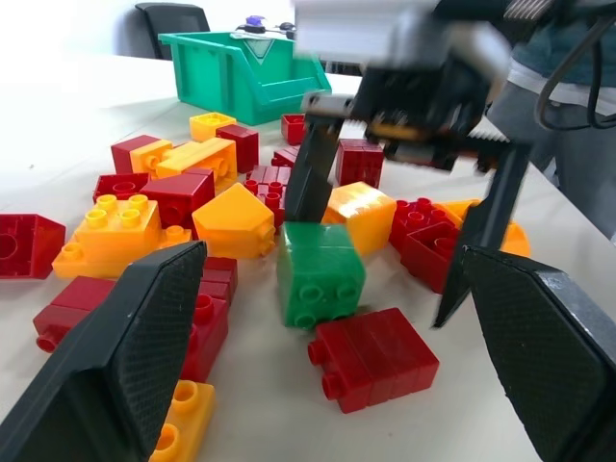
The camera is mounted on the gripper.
Operator: Determine whether the orange-yellow brick seen at (235, 220) is positioned at a distance of less than 0.4 metres from the camera. Yes or no?
Robot: Yes
Operator: I need the actual distance from the green block seen at (321, 271) to the point at (254, 97), not the on-screen one. Give it in metres.
Robot: Approximately 0.316 metres
Operator: Is the green block seen at (321, 271) nearer the camera than the point at (111, 220), or is it the reverse?
Robot: The green block seen at (321, 271)
Operator: i need the depth for the point at (254, 97)
Give it in metres.
Robot: Approximately 0.413 metres
Operator: I'd like the distance from the camera to the point at (150, 408). Give it in metres.
Robot: Approximately 0.068 metres
